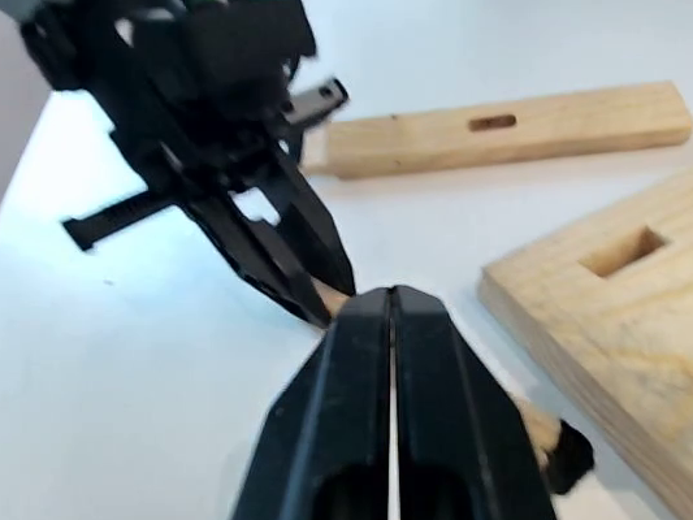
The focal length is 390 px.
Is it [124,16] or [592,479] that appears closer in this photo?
[592,479]

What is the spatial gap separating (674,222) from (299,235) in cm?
15.7

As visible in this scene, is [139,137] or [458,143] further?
[458,143]

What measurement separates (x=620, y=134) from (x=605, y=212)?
0.08m

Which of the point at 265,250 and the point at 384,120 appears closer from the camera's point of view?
the point at 265,250

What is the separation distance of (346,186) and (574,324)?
174 millimetres

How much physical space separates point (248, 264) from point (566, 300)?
0.12 m

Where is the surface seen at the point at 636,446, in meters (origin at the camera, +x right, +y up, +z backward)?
(0.085, -0.055, -0.106)

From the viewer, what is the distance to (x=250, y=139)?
0.17 metres

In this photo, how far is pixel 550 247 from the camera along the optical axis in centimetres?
16.1

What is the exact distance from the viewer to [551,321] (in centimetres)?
13.5

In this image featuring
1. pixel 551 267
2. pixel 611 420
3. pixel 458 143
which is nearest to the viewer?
pixel 611 420

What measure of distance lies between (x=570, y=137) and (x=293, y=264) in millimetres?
180

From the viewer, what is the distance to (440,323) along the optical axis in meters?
0.08

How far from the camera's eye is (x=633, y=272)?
141 mm

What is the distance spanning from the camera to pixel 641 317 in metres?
0.13

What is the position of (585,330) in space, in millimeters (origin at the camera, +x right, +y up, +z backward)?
(82, -24, -129)

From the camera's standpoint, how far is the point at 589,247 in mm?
155

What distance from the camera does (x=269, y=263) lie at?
0.16 meters

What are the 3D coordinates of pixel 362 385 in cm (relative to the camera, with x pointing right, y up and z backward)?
(0.3, -2.1, -6.4)

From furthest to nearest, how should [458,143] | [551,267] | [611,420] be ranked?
1. [458,143]
2. [551,267]
3. [611,420]

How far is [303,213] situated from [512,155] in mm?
144

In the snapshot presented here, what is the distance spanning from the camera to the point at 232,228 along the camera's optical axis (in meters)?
0.16
